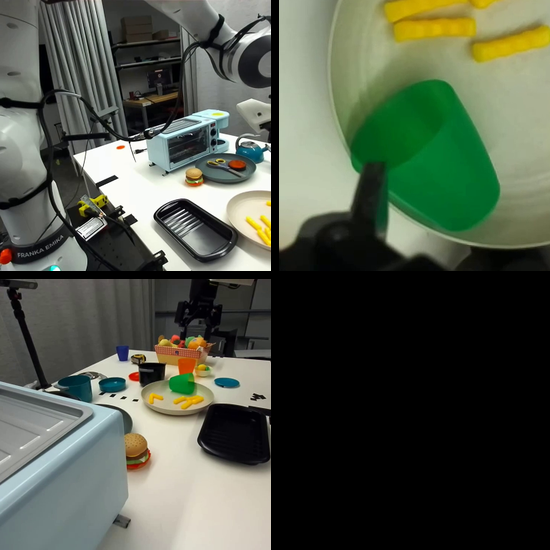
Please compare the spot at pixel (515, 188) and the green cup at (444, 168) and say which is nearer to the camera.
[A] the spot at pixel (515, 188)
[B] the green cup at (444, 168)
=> B
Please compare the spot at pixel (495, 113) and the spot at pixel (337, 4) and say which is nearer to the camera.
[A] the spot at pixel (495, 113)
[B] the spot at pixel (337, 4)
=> B
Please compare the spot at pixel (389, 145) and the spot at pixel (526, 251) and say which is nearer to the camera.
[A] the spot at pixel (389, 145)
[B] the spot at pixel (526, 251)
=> A
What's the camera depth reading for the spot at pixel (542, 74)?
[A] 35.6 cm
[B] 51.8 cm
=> A
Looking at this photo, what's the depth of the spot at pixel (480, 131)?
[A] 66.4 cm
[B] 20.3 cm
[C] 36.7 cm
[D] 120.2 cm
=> C
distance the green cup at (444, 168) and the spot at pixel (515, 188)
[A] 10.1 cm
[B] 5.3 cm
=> A
